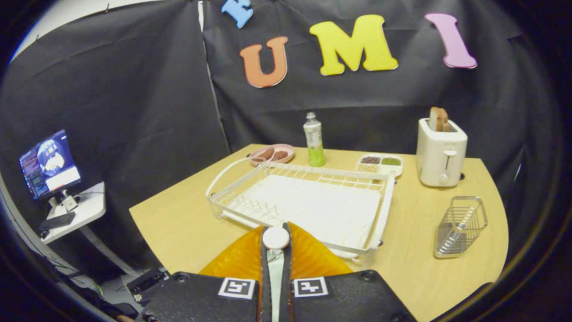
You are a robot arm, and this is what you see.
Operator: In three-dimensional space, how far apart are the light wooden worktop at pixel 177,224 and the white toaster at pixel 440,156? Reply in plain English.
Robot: Straight-line distance, the light wooden worktop at pixel 177,224 to the white toaster at pixel 440,156: 0.722 m.
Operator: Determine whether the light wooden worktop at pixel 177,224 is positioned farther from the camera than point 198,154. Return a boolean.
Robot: False
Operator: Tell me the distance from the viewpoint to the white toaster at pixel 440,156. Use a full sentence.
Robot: Looking through the camera, the white toaster at pixel 440,156 is about 0.373 m away.
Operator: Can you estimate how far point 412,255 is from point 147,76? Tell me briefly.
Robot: Between point 147,76 and point 412,255, the distance is 1.189 m.
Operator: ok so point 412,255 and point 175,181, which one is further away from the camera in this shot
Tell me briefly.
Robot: For point 412,255 versus point 175,181, the deeper object is point 175,181.
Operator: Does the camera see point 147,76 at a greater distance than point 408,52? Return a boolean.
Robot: True
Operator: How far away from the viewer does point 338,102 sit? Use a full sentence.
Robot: The estimated depth of point 338,102 from the camera is 0.760 m.
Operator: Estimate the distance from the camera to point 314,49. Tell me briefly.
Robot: The z-distance from the camera to point 314,49 is 0.688 m.
